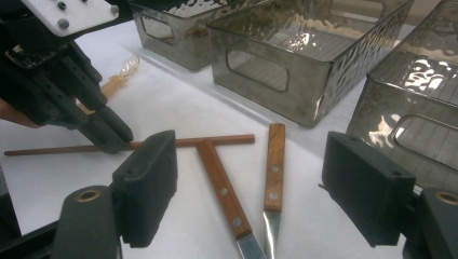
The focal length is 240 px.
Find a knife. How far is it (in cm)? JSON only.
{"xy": [236, 218], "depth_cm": 16.7}
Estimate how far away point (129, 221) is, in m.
0.067
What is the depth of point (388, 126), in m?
0.181
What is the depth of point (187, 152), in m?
0.230
